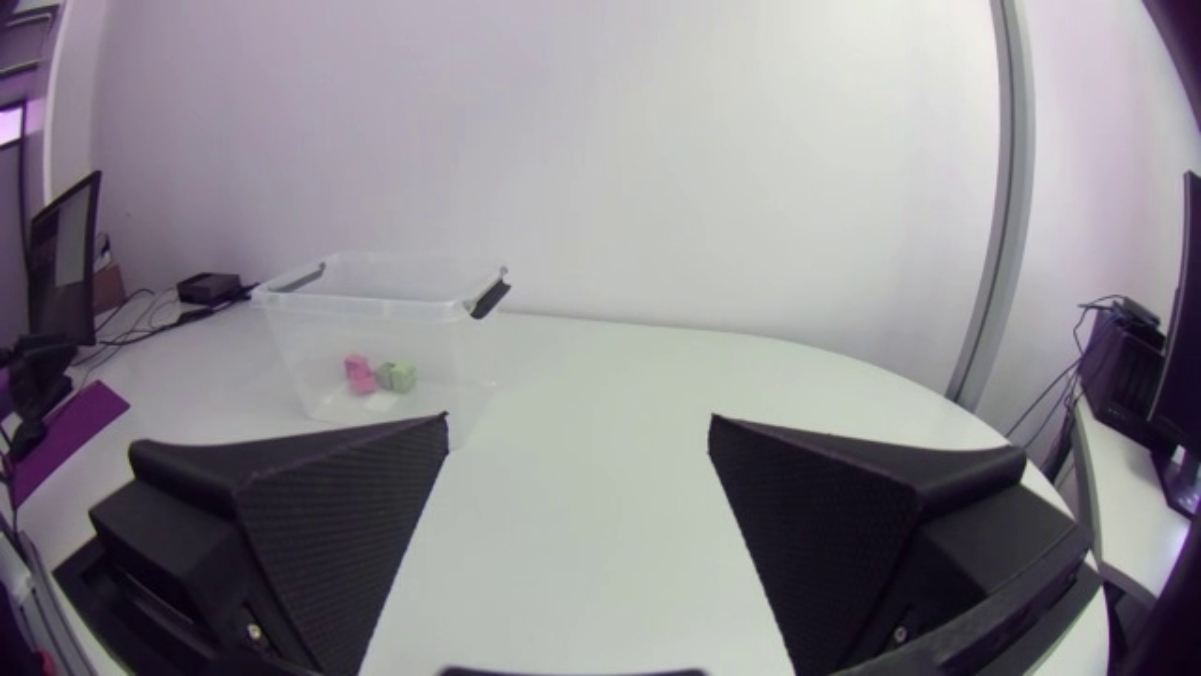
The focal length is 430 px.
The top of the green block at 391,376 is 104 mm above the table.
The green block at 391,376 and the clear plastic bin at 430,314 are 108 mm apart.
